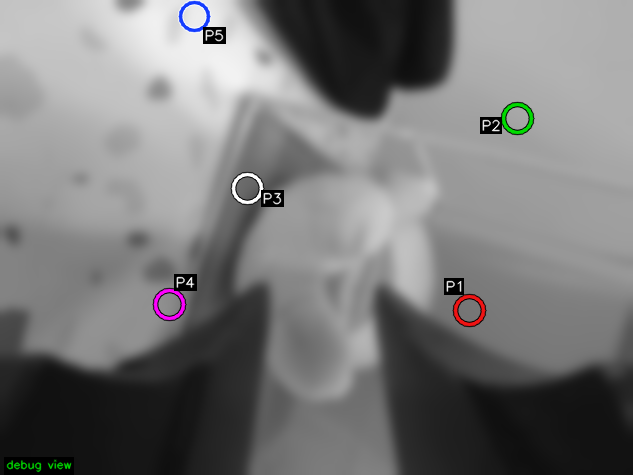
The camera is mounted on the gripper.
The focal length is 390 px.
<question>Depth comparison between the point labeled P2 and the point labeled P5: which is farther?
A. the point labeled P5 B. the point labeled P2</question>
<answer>B. the point labeled P2</answer>
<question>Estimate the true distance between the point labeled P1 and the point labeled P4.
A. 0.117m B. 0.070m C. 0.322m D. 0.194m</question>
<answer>C. 0.322m</answer>
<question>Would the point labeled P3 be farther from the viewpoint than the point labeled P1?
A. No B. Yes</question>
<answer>A. No</answer>
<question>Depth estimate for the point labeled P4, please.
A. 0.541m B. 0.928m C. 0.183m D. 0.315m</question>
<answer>C. 0.183m</answer>
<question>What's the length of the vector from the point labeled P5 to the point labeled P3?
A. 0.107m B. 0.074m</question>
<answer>B. 0.074m</answer>
